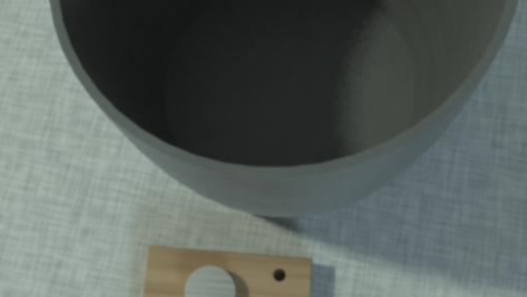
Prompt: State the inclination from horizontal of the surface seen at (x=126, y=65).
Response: 82 degrees

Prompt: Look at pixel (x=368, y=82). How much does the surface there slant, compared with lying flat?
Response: 0 degrees

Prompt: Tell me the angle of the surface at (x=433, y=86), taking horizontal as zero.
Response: 79 degrees

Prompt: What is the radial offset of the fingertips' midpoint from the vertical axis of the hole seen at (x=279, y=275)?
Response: 5 centimeters

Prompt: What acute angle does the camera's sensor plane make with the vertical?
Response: 73 degrees

